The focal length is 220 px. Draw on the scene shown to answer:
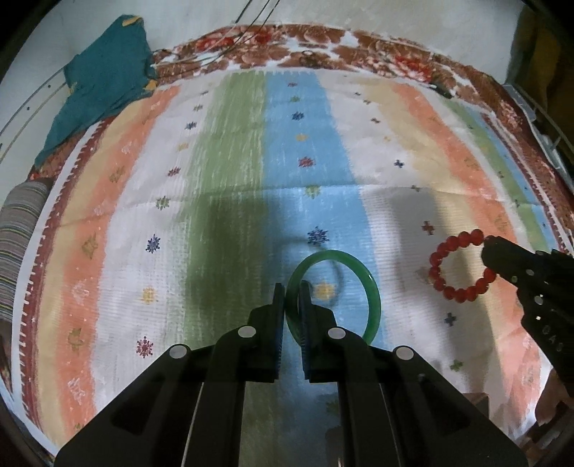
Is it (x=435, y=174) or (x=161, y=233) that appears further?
(x=435, y=174)

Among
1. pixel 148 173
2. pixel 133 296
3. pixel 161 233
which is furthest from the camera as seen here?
pixel 148 173

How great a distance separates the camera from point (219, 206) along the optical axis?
0.807 ft

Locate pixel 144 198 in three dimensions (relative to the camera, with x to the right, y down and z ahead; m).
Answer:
(-0.198, -0.053, 0.248)

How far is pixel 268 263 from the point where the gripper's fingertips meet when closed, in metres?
0.09

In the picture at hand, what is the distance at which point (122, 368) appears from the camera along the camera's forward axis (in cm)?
15.0

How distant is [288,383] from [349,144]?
0.31m

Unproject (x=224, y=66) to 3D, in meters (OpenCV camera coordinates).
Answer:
(-0.182, -0.470, 0.454)

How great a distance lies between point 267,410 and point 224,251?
162 millimetres

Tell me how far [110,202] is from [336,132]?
369 mm

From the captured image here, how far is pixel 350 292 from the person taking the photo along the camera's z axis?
206 mm

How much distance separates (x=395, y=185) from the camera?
26.5cm

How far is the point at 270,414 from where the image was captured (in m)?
0.15

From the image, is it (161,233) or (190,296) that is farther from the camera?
(161,233)

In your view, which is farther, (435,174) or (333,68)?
(333,68)

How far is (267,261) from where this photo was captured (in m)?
0.22

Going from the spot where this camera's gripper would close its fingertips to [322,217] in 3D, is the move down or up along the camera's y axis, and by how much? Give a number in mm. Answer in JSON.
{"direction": "up", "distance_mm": 56}

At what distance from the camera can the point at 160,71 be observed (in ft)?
1.49

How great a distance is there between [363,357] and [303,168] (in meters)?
0.25

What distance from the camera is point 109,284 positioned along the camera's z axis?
0.635 feet

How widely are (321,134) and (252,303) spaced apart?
0.26 metres

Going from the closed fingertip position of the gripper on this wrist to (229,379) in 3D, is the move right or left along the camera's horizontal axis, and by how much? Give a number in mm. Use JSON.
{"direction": "left", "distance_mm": 17}

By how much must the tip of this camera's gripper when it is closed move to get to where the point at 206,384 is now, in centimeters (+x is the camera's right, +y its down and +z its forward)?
(-2.3, 0.5, -8.3)

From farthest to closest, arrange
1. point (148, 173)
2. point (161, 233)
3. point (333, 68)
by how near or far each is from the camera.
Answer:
point (333, 68)
point (148, 173)
point (161, 233)

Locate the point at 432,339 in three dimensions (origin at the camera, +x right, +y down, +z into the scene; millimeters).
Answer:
(149, 108, 180)

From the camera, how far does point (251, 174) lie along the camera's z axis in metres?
0.27

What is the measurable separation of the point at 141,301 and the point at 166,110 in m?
0.38
